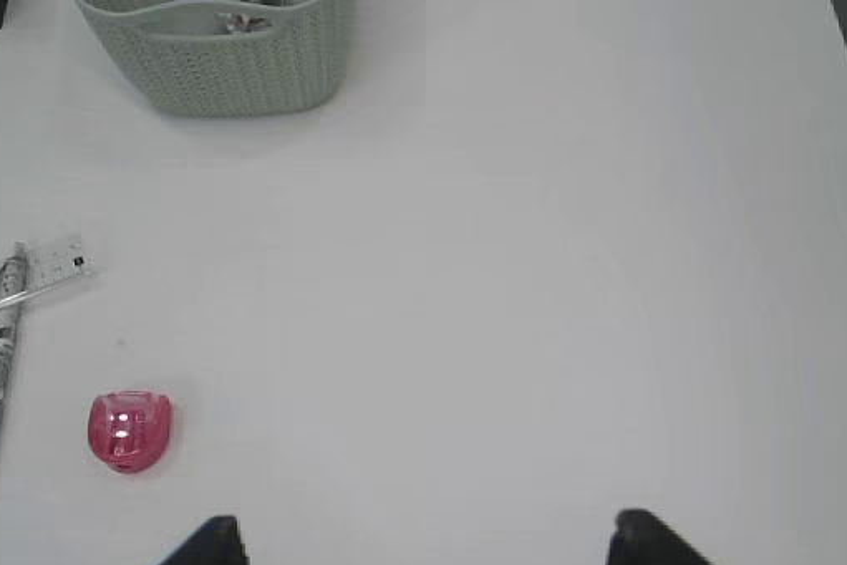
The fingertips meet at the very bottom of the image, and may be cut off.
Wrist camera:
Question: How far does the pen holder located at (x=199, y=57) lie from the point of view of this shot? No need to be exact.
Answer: The estimated depth of the pen holder located at (x=199, y=57) from the camera is 442 millimeters.

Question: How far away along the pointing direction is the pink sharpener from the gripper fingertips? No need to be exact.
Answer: Along the gripper's pointing direction, the pink sharpener lies ahead of the fingertips by 262 millimeters.

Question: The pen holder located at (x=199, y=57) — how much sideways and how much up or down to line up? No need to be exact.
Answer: Aiming the tool tip at the pen holder located at (x=199, y=57) without moving forward requires 112 millimeters to the left and 42 millimeters up.

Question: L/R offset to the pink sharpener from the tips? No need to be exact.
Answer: Seen from the wrist camera, the pink sharpener is offset from the fingertips by 140 millimeters to the left.

